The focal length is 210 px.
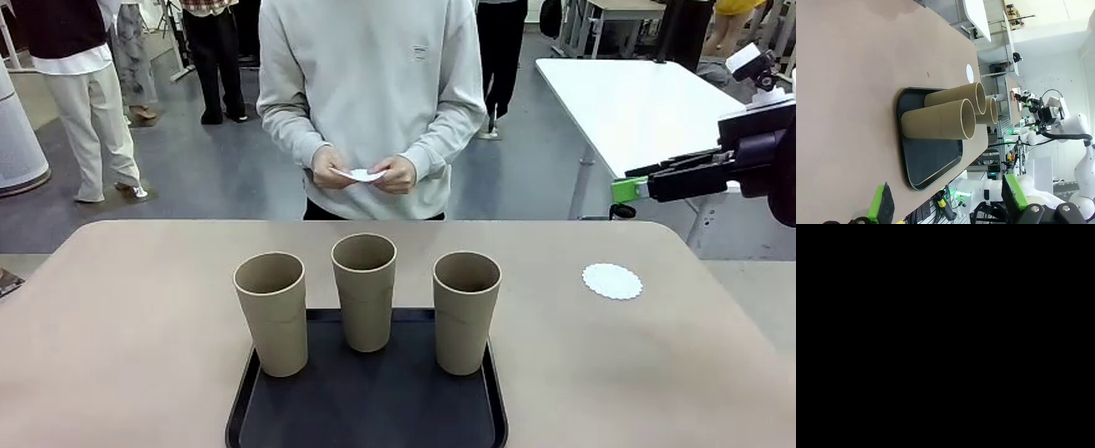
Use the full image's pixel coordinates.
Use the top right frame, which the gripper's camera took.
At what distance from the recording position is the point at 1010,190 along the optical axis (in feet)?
0.347

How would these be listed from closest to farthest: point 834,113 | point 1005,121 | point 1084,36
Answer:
point 834,113
point 1005,121
point 1084,36

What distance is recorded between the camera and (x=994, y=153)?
2.603 meters

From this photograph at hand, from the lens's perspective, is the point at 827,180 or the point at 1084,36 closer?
the point at 827,180

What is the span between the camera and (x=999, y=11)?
12.877 feet

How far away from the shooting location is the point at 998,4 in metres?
3.958

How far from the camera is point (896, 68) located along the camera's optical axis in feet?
1.600

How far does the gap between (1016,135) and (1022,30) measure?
2.310 meters

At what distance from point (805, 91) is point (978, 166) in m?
2.517

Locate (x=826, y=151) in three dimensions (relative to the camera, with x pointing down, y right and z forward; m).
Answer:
(0.066, -0.195, 0.301)

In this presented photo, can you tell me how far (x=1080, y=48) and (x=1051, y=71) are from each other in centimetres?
104.7

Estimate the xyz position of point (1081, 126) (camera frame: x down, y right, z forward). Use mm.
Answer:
(65, 565, 741)

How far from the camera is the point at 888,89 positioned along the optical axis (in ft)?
1.500

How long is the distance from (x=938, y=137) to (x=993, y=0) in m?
4.466

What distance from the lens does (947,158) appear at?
26.76 inches

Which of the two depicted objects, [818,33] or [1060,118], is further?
[1060,118]

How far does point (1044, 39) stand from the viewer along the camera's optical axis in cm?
378.1
